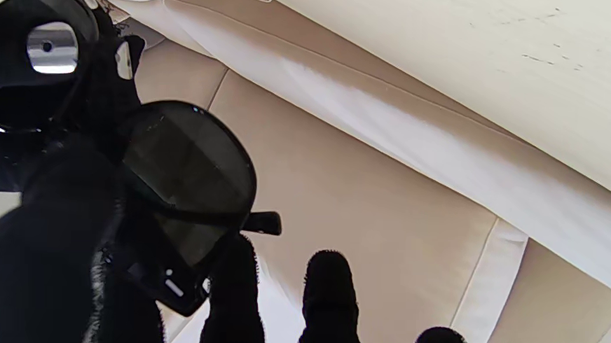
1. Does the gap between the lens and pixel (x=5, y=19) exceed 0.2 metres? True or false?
false
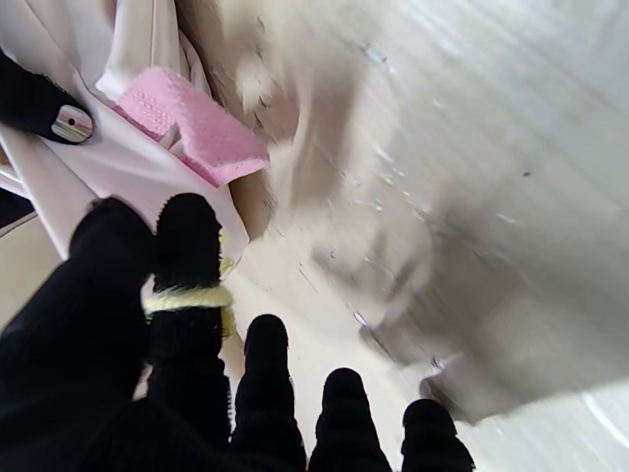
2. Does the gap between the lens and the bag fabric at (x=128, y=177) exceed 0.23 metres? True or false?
false
